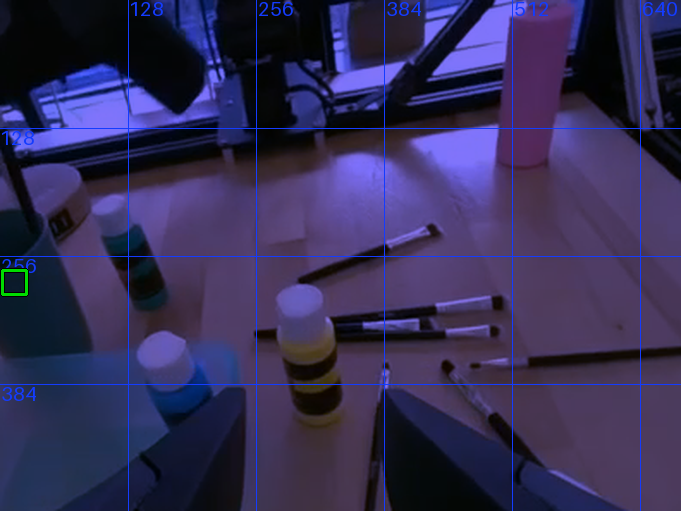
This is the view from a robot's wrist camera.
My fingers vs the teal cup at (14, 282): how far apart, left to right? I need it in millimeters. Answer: left 168 millimetres
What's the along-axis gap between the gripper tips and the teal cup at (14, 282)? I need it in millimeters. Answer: ~244 millimetres
